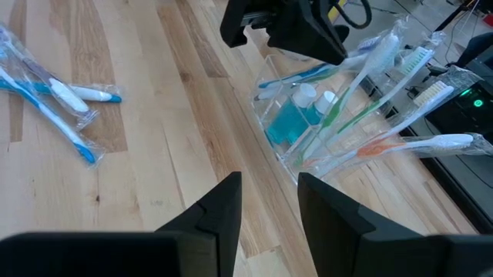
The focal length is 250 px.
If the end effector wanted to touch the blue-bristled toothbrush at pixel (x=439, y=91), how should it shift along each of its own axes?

174 mm to the right, 15 mm up and 143 mm forward in the gripper frame.

